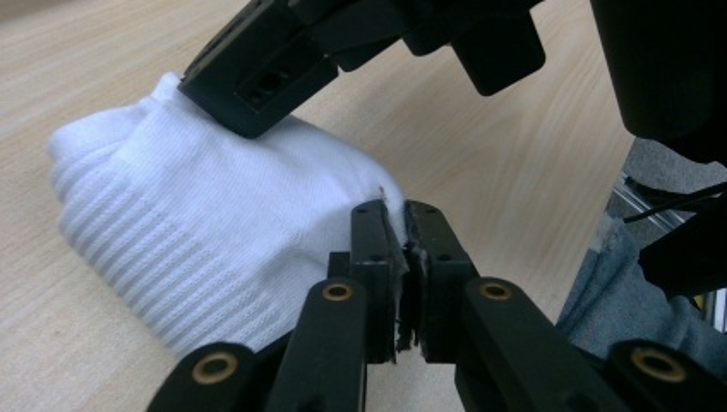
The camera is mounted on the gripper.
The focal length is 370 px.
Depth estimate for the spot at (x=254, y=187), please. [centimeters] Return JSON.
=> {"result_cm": 8.3}
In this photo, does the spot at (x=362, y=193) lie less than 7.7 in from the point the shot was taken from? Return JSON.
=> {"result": true}
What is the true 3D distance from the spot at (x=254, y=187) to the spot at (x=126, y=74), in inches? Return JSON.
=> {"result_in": 3.8}
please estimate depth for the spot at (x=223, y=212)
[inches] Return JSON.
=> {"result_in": 3.2}
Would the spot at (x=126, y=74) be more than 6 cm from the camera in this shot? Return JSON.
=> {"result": true}
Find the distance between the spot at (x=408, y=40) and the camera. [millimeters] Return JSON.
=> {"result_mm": 74}
